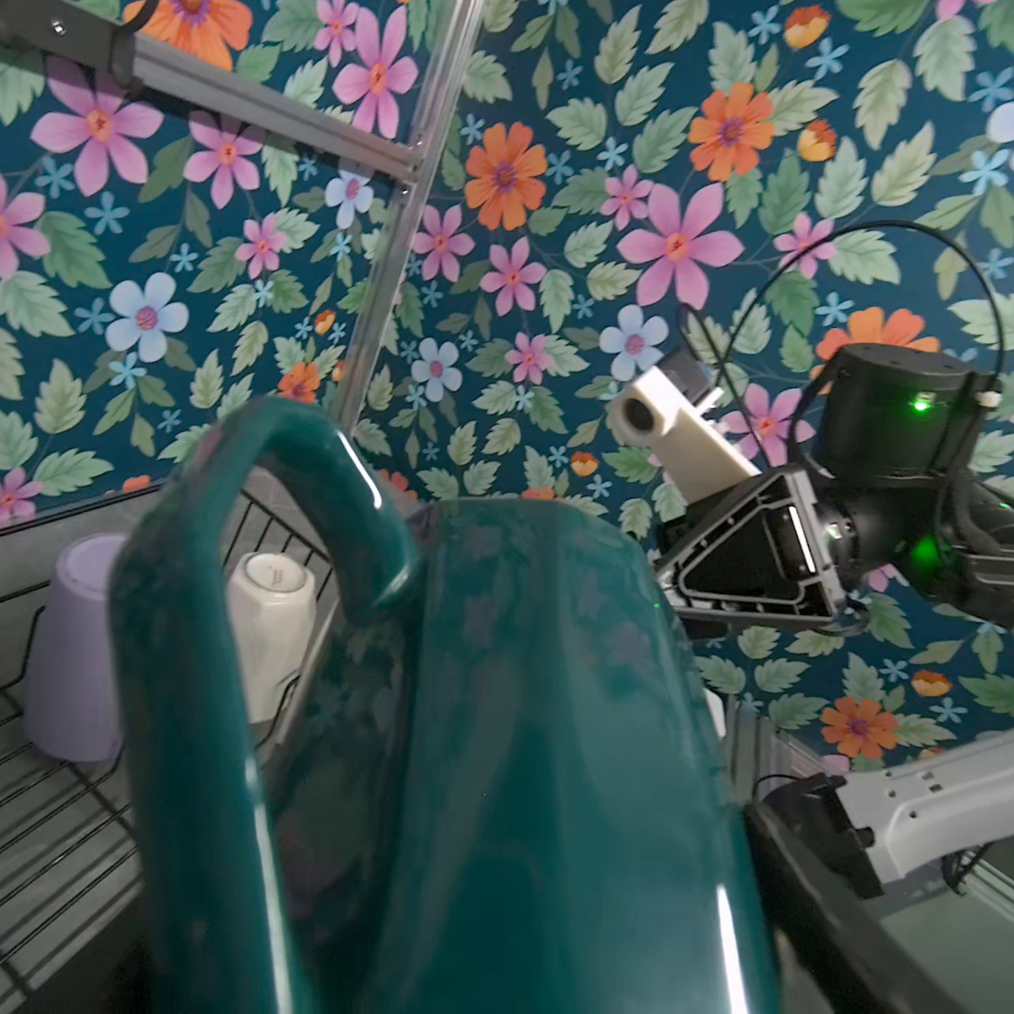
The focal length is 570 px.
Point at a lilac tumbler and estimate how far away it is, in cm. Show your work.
Location: (70, 695)
Endpoints: (72, 760), (77, 542)
Size in the image = √((77 − 72)² + (760 − 542)²) = 218 px
True size ≈ 14.0 cm
Distance from the camera = focal length × true size / size in the image = 570 × 14.0 / 218 = 36.6 cm
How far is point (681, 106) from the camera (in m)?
0.65
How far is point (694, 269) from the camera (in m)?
0.69
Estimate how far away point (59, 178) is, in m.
0.46
